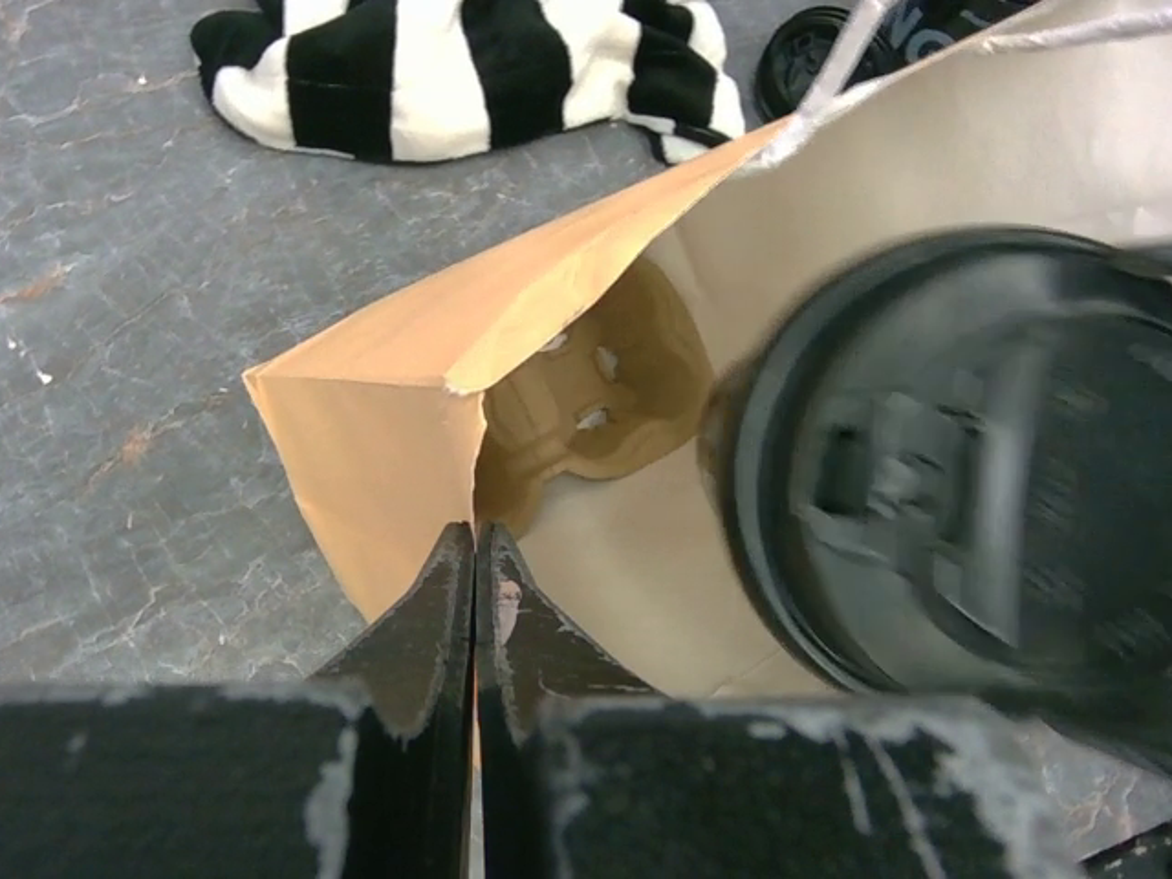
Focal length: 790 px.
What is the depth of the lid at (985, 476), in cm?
13.1
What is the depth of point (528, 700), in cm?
7.3
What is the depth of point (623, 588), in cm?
35.2
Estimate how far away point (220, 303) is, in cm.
41.9
